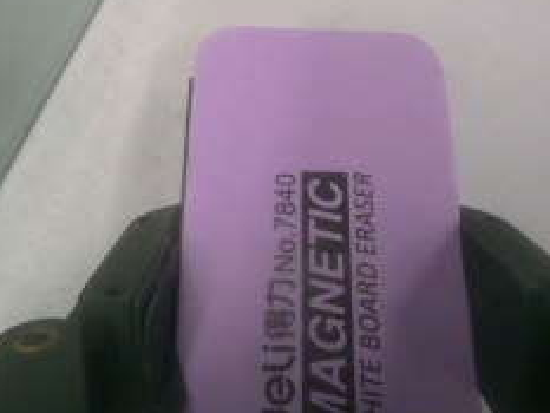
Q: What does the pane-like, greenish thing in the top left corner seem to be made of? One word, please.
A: Glass
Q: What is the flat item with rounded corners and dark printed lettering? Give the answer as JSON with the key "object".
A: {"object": "whiteboard eraser"}
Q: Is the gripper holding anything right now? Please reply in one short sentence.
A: Yes, it is holding a purple magnetic whiteboard eraser between its dark jaws.
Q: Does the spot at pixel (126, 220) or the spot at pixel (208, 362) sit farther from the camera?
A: The spot at pixel (126, 220) is the more distant one.
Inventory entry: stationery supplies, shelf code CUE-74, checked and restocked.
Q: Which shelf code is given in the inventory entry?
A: Shelf code CUE-74
